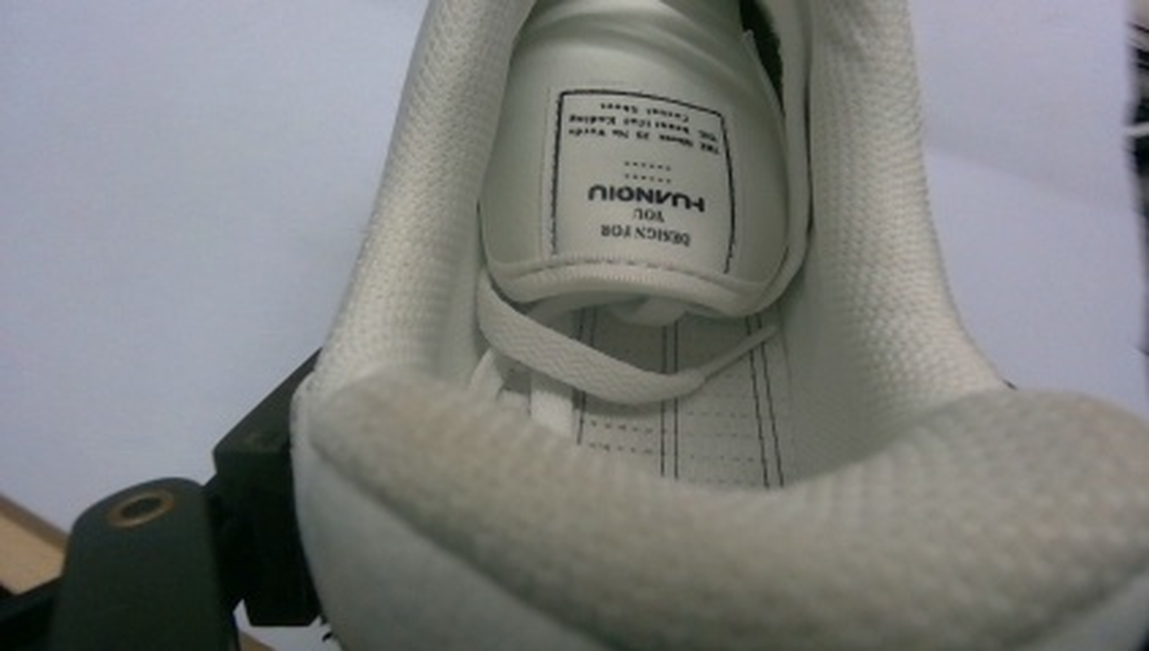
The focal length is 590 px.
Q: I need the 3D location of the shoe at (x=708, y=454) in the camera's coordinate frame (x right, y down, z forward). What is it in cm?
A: [2.3, 2.2, 10.0]
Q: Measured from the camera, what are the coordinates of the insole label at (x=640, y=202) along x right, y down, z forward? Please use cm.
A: [1.1, -2.0, 9.7]
